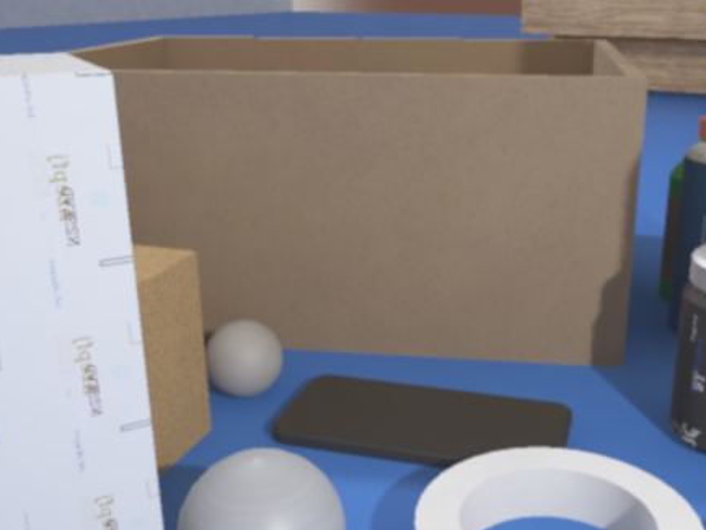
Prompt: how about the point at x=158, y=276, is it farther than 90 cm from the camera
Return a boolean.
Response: False

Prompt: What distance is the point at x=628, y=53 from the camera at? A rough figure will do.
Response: 164 cm

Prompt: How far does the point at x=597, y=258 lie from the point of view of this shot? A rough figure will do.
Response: 50 cm

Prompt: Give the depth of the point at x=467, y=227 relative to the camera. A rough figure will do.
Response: 51 cm

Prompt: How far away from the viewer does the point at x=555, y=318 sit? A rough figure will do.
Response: 51 cm

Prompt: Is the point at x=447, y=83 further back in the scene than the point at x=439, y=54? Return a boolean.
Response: False

